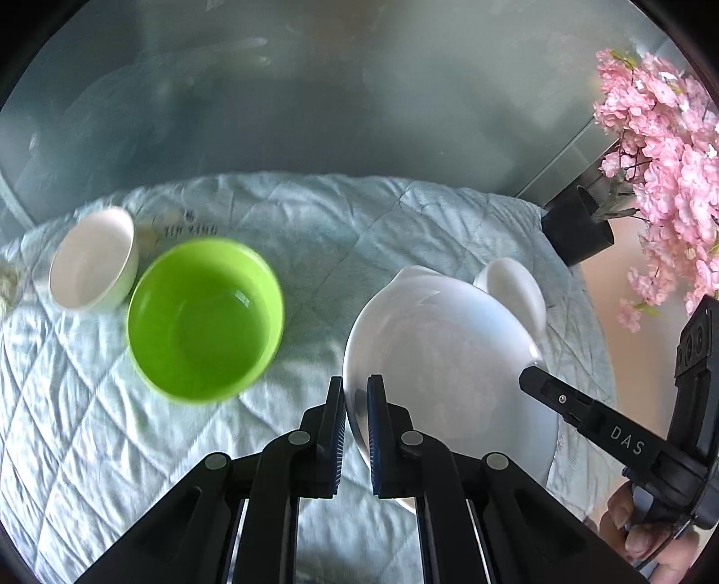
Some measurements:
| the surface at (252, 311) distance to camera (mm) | 219 |
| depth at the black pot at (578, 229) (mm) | 353 |
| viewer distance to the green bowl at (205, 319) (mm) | 211 |
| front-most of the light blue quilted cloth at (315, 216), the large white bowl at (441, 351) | large white bowl |
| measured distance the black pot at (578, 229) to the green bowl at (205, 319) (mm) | 552 |
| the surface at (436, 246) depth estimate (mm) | 309 |
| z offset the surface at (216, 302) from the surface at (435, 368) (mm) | 70 |
